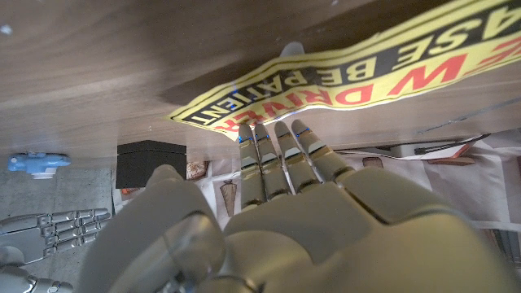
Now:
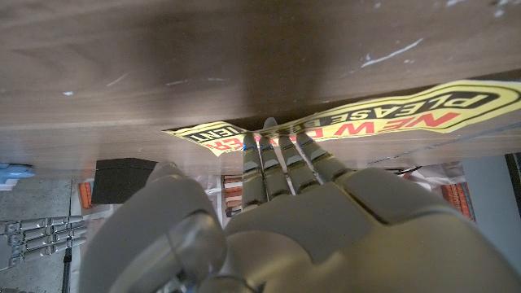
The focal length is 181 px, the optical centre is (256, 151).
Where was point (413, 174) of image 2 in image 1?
[475, 145]
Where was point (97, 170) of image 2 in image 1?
[118, 155]
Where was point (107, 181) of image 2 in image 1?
[127, 165]
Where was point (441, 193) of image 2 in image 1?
[516, 165]
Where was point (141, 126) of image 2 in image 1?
[133, 91]
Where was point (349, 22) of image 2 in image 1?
out of view
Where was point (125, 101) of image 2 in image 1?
[88, 41]
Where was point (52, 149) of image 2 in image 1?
[68, 133]
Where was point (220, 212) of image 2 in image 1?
hidden
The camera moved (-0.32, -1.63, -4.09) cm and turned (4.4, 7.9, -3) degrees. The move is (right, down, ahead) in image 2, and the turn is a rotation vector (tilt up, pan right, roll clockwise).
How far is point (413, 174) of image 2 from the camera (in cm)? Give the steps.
Same point in image 1: (475, 145)
Lens distortion: small
Without the rotation = (475, 145) rotated by (-4.4, -7.9, 3) degrees = (422, 168)
Disparity in x = 422 - 413 = 9 px, too small to triangulate
Depth by eye ~ 63.1 cm
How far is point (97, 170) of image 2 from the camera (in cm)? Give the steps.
Same point in image 1: (118, 155)
Lens distortion: small
Without the rotation = (118, 155) rotated by (-4.4, -7.9, 3) degrees = (73, 161)
Disparity in x = 73 - 97 = -24 px
Pixels from centre = 73 - 256 = -183 px
Depth = (focal length * move right - pixels from centre * move ahead) / disparity = (181 * (-0.32) - (-183) * (-4.09)) / (-24) = (-57.92 - 748.47) / (-24) = -806.39 / (-24) = 33.6 cm
